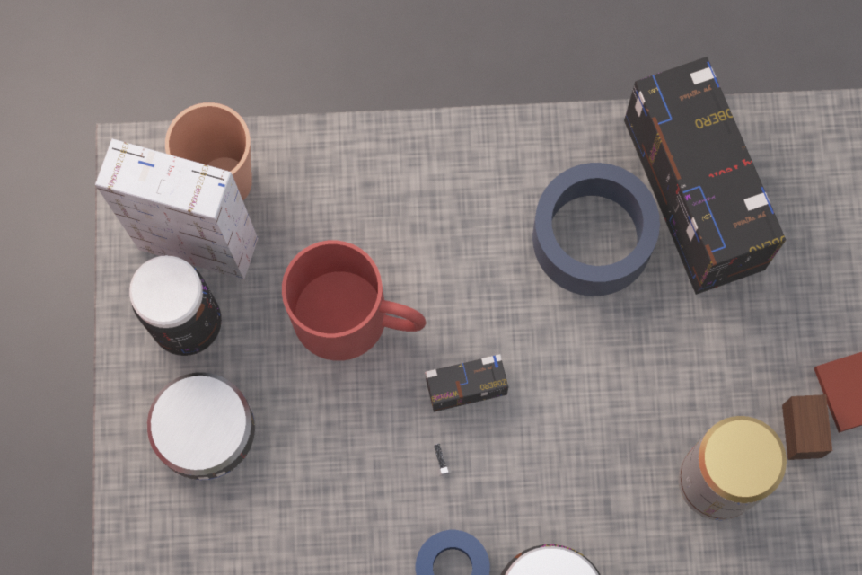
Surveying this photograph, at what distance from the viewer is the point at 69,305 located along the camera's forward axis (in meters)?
2.122

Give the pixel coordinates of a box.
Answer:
(702, 175)

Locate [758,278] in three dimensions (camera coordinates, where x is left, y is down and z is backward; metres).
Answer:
(-0.278, -0.008, -1.388)

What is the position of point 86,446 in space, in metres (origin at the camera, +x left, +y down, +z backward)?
(0.437, 0.202, -2.075)

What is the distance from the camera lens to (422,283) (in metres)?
1.391

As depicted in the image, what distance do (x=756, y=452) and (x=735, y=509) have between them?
60 mm

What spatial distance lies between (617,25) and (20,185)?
827 millimetres

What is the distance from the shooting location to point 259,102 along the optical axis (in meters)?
2.190

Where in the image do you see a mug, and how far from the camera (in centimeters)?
(340, 301), 138.3 centimeters

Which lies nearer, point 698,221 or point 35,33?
point 698,221

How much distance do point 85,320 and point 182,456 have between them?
839 millimetres

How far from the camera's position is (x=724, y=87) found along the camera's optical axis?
2187 millimetres

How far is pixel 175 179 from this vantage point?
122.9 cm

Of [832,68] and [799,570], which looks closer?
[799,570]

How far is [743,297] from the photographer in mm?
1384

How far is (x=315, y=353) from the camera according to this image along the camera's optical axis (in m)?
1.369

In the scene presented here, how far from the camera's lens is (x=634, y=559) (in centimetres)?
132.9

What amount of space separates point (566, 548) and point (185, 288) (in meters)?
0.357

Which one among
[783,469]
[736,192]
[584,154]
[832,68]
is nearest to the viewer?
[783,469]
